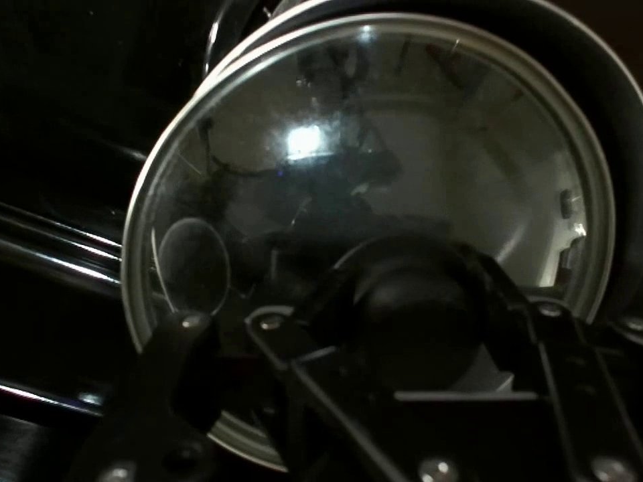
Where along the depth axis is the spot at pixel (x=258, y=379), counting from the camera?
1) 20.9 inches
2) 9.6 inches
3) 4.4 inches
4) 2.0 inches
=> 3)
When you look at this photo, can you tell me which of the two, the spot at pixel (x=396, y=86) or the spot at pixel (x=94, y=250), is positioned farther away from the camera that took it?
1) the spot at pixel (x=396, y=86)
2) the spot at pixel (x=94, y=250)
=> 2)
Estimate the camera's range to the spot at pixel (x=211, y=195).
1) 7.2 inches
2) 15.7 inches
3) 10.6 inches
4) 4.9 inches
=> 1)
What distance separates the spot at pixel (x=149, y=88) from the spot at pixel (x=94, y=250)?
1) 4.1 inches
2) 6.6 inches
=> 1)
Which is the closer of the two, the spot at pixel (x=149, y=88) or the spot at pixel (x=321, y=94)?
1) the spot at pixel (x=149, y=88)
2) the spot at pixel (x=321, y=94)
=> 2)
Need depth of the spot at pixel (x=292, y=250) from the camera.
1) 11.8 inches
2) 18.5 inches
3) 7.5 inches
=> 3)
